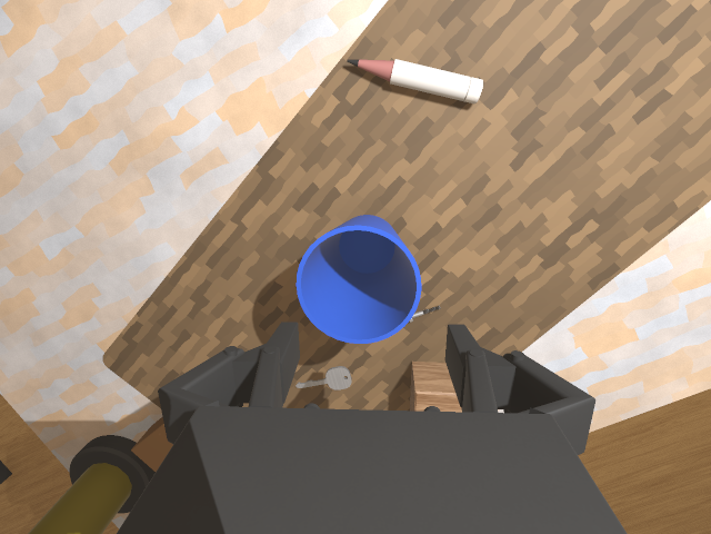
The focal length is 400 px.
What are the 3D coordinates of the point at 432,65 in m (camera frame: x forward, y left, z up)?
(0.303, -0.059, 0.154)

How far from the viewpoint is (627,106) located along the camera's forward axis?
11.84 inches

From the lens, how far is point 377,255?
346 mm

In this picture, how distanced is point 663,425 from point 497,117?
4.130 feet

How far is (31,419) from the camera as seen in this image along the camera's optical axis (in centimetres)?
43.7

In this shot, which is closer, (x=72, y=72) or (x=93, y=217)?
(x=72, y=72)

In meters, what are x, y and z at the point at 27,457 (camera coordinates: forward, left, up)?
(1.360, 1.122, -0.651)

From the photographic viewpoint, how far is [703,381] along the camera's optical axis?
36.1cm

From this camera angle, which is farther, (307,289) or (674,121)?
(674,121)

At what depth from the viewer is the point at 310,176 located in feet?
1.099

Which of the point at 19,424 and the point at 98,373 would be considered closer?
the point at 98,373

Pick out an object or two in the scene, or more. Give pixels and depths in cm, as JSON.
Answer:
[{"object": "key", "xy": [331, 379], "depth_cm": 38.8}, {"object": "bolt", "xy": [424, 312], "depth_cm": 35.6}, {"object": "cup", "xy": [359, 282], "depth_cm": 33.5}, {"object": "marker", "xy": [424, 78], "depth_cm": 29.1}]

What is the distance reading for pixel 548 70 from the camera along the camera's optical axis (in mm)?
298

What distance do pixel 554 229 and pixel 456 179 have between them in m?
0.093

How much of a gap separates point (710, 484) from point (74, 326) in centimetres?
164.7

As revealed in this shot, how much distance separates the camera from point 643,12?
0.283 meters

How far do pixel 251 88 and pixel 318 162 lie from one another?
78mm

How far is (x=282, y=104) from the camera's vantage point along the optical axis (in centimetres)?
32.0
